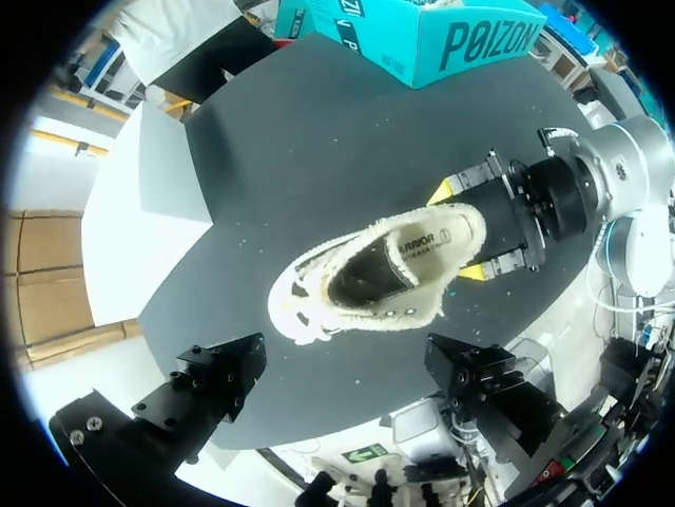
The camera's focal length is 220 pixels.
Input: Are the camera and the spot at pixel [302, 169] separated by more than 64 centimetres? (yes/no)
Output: no
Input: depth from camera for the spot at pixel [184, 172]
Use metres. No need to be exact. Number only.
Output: 0.27
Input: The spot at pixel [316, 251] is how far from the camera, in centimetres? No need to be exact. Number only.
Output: 25
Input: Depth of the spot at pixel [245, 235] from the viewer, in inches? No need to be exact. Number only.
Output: 12
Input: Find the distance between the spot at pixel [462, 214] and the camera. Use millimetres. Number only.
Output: 213
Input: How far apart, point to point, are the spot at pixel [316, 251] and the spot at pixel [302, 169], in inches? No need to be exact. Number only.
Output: 5
